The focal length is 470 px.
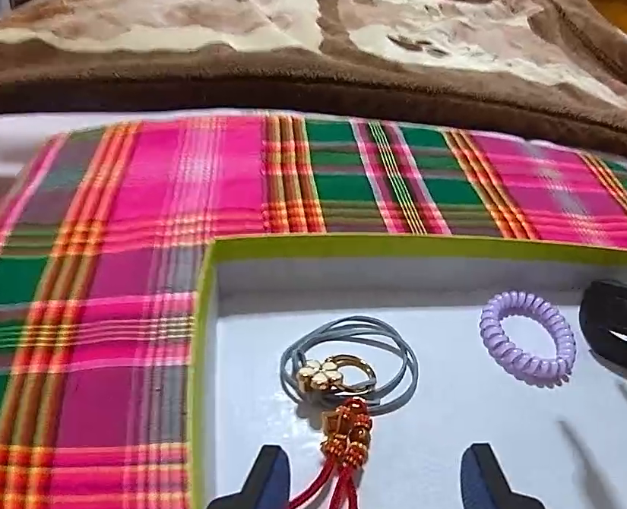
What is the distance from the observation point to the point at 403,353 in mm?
196

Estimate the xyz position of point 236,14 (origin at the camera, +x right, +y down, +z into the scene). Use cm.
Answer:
(-16.1, -47.9, 83.2)

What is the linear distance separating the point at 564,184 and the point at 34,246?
0.383 m

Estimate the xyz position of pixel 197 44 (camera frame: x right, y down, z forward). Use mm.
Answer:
(-182, -327, 656)

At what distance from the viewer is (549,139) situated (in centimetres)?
50.3

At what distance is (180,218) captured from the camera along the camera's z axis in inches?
10.35

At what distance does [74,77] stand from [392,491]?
51.3 cm

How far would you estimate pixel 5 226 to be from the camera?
0.806 ft

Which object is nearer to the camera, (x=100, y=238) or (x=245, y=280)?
(x=245, y=280)

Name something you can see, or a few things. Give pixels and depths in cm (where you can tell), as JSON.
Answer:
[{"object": "red knotted tassel", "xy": [339, 482], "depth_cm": 14.7}, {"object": "purple spiral hair tie", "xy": [529, 338]}, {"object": "brown blanket", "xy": [305, 64], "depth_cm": 49.1}, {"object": "flower charm", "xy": [350, 372], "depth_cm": 18.9}]

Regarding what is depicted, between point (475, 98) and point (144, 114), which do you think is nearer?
point (144, 114)

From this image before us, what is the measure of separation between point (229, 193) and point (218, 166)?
0.032 metres

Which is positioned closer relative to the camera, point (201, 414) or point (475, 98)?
point (201, 414)

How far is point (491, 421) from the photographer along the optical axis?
0.175 m

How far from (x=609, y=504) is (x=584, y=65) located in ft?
4.178

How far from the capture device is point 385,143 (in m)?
0.348

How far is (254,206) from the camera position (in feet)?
0.904

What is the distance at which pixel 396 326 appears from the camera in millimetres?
211
